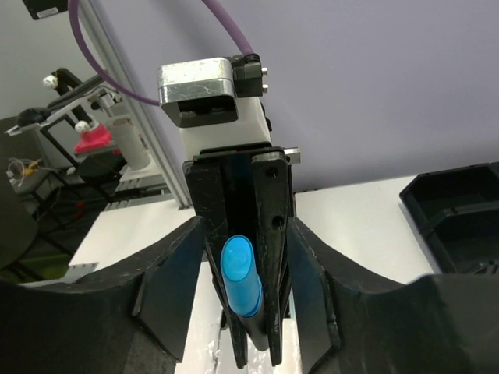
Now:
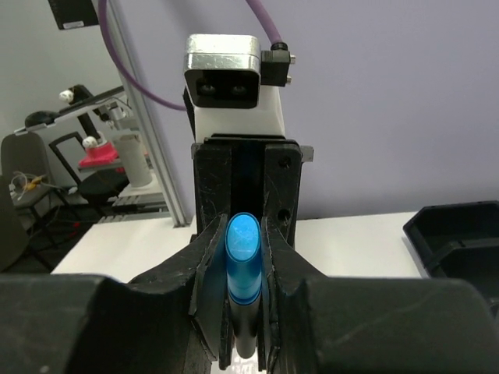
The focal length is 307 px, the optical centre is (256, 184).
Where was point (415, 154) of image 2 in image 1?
[409, 120]
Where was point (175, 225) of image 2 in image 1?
[179, 207]
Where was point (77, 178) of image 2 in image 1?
[72, 159]
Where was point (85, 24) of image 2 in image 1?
[59, 10]
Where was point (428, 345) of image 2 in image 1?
on the gripper
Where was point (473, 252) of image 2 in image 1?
[465, 217]
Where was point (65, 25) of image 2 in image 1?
[38, 14]
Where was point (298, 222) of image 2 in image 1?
[297, 196]
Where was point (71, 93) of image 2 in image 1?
[55, 78]
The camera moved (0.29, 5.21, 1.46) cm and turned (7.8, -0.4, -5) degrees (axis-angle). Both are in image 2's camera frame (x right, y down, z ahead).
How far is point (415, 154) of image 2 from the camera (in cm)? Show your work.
In image 1: (409, 120)
Lens distortion: small
Without the rotation = (409, 120) rotated by (-7.8, 0.4, 5) degrees = (412, 176)
Disparity in y = 176 - 154 = 22 px
Pixels from centre = 176 - 184 = -8 px
Depth = (focal length * move down - pixels from centre * move ahead) / disparity = (307 * 5.21 - (-8) * 1.46) / 22 = (1599.47 - (-11.68)) / 22 = 1611.15 / 22 = 73.2 cm
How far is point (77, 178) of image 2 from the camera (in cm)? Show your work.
In image 1: (72, 159)
Lens distortion: small
Without the rotation = (72, 159) rotated by (-7.8, 0.4, 5) degrees = (77, 185)
Disparity in y = 185 - 178 = 7 px, too small to triangulate
Depth: about 183.7 cm
